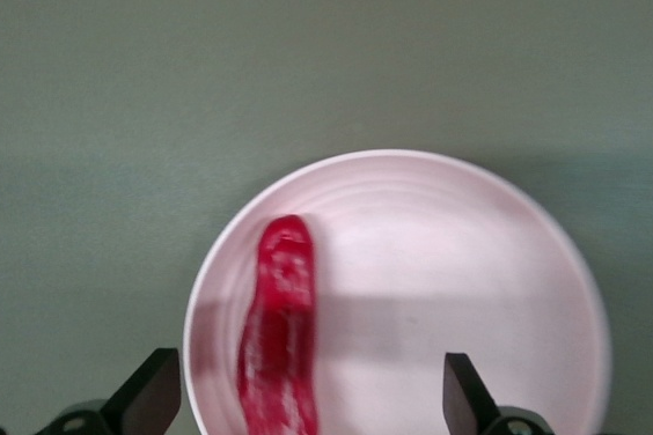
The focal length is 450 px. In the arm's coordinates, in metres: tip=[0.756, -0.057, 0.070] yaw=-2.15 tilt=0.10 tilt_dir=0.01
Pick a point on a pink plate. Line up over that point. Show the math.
Pink plate: pixel (441, 260)
Where the gripper would land: (328, 327)
Error right in the image ≈ 0.059 m
Error up in the image ≈ 0.034 m
Image right, in the arm's axes = (cos(yaw), sin(yaw)) = (cos(-2.15), sin(-2.15)) = (-0.547, -0.837)
Image up, in the arm's axes = (-sin(yaw), cos(yaw)) = (0.837, -0.547)
Move = error right · image right + error up · image up = 0.059 · (-0.547, -0.837) + 0.034 · (0.837, -0.547) = (-0.004, -0.068) m
New position = tip + move = (0.756, -0.057) + (-0.004, -0.068) = (0.752, -0.125) m
Distance to move = √((-0.004)² + (-0.068)²) = 0.068 m
Lined up already (within 0.02 m)? 0.068 ≥ 0.02, so no
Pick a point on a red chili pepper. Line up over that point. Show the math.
Red chili pepper: pixel (276, 348)
Where the gripper would land: (328, 327)
Error right in the image ≈ -0.022 m
Error up in the image ≈ -0.003 m
Image right, in the arm's axes = (cos(yaw), sin(yaw)) = (cos(-2.15), sin(-2.15)) = (-0.547, -0.837)
Image up, in the arm's axes = (-sin(yaw), cos(yaw)) = (0.837, -0.547)
Move = error right · image right + error up · image up = -0.022 · (-0.547, -0.837) + (-0.003) · (0.837, -0.547) = (0.010, 0.020) m
New position = tip + move = (0.756, -0.057) + (0.010, 0.020) = (0.766, -0.037) m
Distance to move = √(0.010² + 0.020²) = 0.022 m
Lined up already (within 0.02 m)? 0.022 ≥ 0.02, so no
